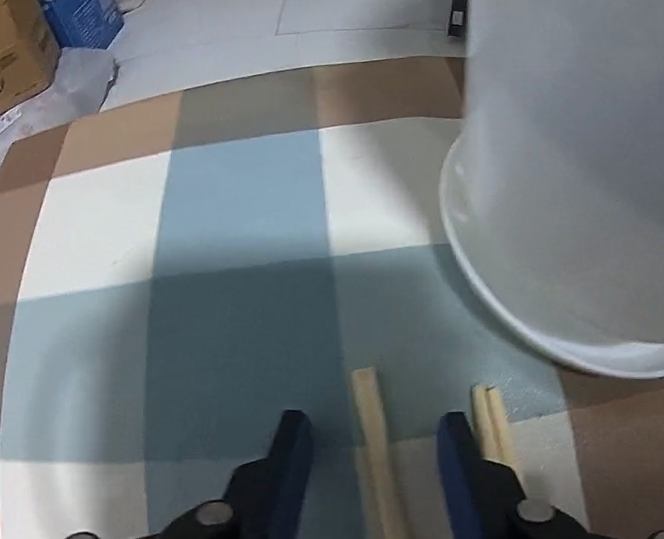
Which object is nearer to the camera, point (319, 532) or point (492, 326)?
point (319, 532)

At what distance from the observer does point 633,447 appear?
11.0cm

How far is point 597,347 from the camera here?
10.9 cm

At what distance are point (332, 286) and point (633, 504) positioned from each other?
0.388ft

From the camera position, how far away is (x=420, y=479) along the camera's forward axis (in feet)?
0.375

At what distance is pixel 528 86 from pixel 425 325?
3.23 inches

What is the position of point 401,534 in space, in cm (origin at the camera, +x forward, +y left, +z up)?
(10.6, -1.8, -7.0)

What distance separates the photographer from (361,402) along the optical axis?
12.6 cm

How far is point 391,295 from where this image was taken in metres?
0.143

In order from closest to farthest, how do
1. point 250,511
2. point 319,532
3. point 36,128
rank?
point 250,511
point 319,532
point 36,128

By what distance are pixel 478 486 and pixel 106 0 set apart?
4.359 ft

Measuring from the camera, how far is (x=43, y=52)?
2.373 ft

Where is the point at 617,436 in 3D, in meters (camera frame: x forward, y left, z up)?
(0.113, -0.087, -0.049)

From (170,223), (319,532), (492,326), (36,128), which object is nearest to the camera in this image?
(319,532)

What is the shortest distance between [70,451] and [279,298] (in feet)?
0.288

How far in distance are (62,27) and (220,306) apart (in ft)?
3.537

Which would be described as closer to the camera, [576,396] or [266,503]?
[266,503]

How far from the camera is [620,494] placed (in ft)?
0.339

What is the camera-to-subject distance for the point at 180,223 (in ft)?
0.539

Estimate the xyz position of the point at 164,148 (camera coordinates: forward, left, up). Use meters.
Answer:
(0.186, 0.073, 0.054)

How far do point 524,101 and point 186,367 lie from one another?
0.118m

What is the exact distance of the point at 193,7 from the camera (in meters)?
1.071

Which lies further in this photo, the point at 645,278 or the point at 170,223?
the point at 170,223
